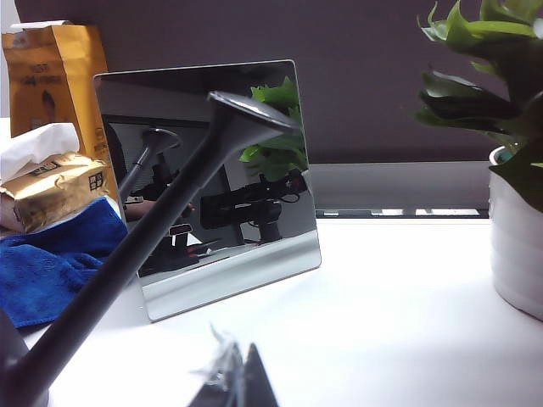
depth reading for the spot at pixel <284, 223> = 43.4 centimeters
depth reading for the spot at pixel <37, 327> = 39.6 centimeters
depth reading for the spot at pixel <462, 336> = 34.8 centimeters
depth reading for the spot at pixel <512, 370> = 31.0 centimeters
